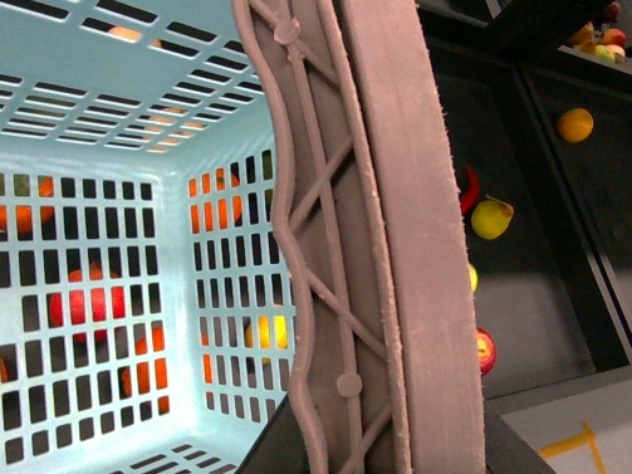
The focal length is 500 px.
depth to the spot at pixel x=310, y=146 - 77 millimetres.
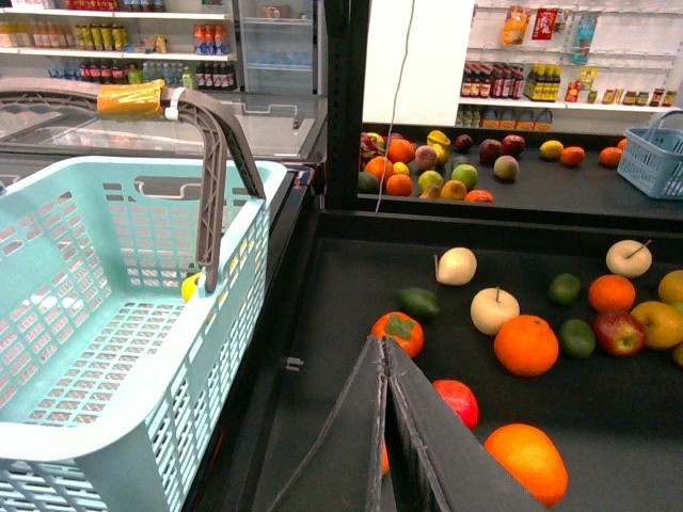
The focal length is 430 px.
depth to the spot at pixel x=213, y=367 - 365 millimetres.
